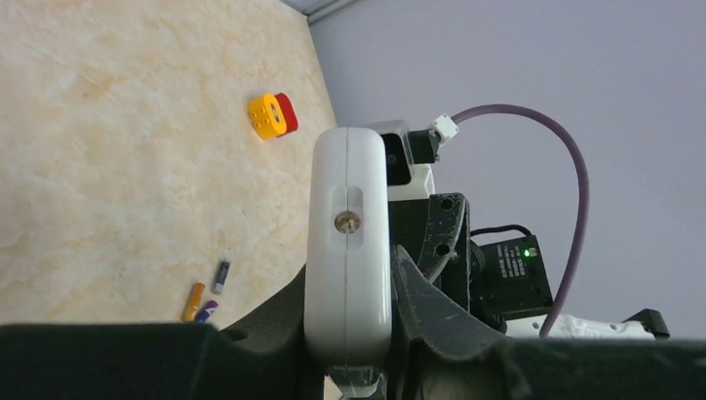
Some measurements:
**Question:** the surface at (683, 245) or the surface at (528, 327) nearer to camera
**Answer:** The surface at (528, 327)

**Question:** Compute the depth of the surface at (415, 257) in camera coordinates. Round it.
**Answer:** Approx. 25 cm

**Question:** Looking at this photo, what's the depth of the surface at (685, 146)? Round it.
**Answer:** Approx. 71 cm

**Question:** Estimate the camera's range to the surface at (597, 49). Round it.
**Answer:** Approx. 75 cm

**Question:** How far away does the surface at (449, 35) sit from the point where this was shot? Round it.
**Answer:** Approx. 85 cm

